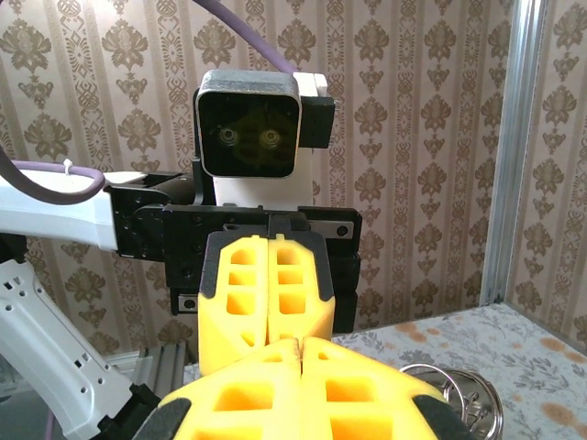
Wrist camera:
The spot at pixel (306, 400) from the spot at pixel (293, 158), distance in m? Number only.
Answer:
0.12
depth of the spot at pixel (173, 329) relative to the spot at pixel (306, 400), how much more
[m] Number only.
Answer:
0.66
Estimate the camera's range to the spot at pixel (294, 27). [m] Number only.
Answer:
0.62
